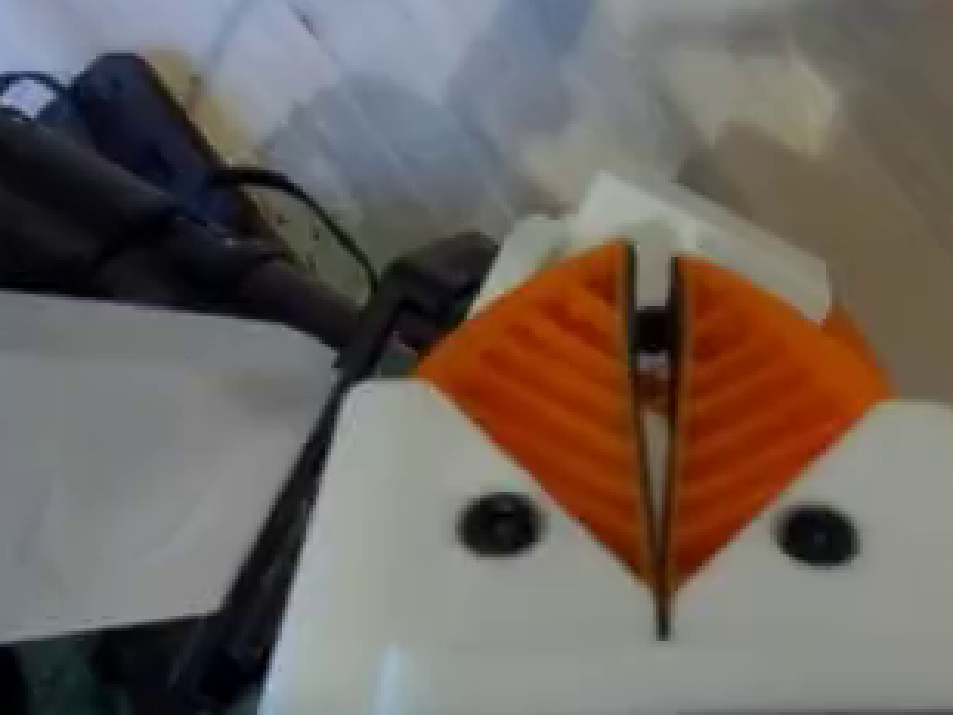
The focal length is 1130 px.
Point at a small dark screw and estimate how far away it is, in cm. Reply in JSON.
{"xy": [499, 524], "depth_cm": 14.2}
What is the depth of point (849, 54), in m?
0.38
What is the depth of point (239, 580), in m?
0.23
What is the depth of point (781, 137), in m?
0.38
